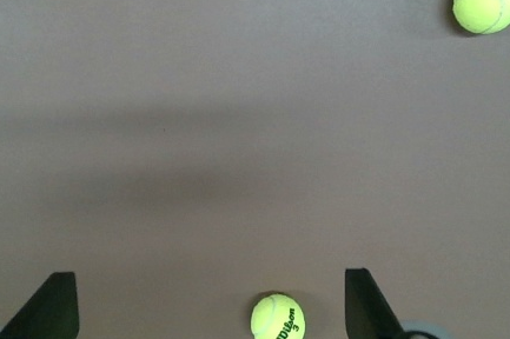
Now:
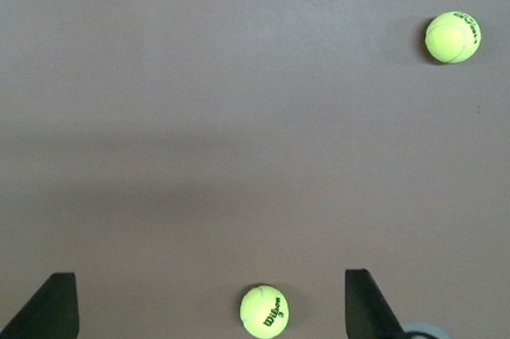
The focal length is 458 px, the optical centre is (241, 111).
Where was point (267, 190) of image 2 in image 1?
[276, 188]
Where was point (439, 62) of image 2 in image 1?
[471, 34]
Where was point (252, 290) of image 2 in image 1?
[263, 299]
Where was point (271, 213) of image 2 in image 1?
[281, 214]
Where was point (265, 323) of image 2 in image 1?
[278, 338]
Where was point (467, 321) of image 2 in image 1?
[509, 328]
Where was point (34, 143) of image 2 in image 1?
[15, 146]
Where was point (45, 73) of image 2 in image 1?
[21, 69]
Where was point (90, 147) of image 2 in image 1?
[75, 149]
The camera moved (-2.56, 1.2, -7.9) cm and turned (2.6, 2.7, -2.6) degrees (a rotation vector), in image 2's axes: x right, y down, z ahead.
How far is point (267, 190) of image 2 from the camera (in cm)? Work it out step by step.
Same point in image 1: (276, 188)
Lens distortion: small
Corrected for the turn = (276, 188) rotated by (-2.6, -2.7, 2.6) degrees = (251, 210)
Parallax in y = 210 − 190 = 20 px
Pixels from centre = 210 − 111 = 99 px
Depth = (focal length × move down − pixels from centre × move ahead) ÷ parallax = (458 × 1.2 − 99 × (-7.9)) ÷ 20 = (549.6 − (-782.1)) ÷ 20 = 1331.7 ÷ 20 = 66.6 cm
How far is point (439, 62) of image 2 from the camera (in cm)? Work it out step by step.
Same point in image 1: (471, 34)
Lens distortion: small
Corrected for the turn = (471, 34) rotated by (-2.6, -2.7, 2.6) degrees = (446, 66)
Parallax in x = 446 − 439 = 7 px, too small to triangulate
Estimated depth ≈ 63.2 cm
